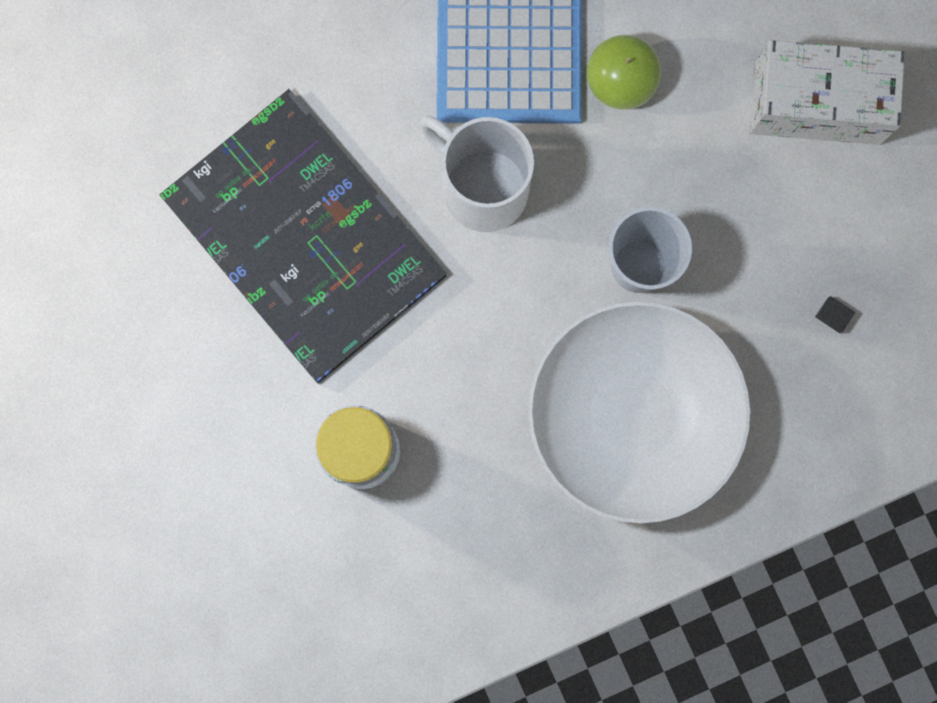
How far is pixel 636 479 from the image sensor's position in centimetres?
139.9

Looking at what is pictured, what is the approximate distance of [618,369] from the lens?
1413 mm

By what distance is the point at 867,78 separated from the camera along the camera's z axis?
1.374 m

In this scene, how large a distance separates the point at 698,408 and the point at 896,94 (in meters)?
0.319

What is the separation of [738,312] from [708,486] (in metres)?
0.164

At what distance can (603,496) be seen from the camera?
1.381m

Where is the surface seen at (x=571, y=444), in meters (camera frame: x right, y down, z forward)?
(0.090, 0.081, 1.399)

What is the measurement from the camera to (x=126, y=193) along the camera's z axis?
4.706ft

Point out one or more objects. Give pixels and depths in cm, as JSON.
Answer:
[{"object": "book", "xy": [303, 235], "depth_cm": 141.3}, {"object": "box", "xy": [827, 92], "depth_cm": 137.3}]

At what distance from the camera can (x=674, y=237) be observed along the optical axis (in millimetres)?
1367

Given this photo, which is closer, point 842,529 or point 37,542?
point 37,542

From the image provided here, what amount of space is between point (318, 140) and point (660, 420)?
1.287ft

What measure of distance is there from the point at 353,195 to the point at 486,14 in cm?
20.5

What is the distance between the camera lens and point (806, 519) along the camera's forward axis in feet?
4.606

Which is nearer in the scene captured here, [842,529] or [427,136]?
[427,136]

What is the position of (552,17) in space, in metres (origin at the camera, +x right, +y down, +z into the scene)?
(0.076, -0.301, 1.439)

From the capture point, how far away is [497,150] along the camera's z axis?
142.5 cm
